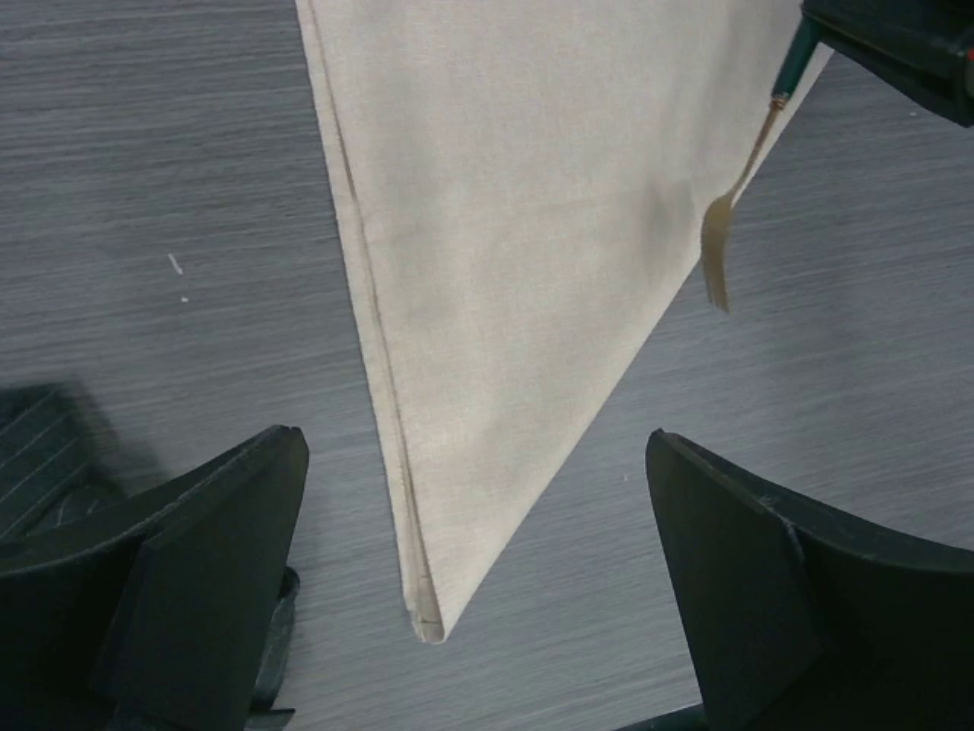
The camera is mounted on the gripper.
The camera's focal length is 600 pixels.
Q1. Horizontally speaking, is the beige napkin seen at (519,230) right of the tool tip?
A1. yes

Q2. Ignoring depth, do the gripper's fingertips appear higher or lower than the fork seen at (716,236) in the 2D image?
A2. In the 2D image, the gripper's fingertips appear lower than the fork seen at (716,236).

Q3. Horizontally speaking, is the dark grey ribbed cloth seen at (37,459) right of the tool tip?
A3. no

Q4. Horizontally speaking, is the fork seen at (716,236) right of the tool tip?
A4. yes

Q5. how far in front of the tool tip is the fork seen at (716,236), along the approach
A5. Approximately 19 cm.

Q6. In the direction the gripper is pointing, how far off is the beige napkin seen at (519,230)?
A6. Around 18 cm forward.

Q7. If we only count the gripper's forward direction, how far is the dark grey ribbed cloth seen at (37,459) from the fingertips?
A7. About 6 cm, forward only.

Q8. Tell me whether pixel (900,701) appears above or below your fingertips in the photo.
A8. In the photo, pixel (900,701) is below the fingertips.

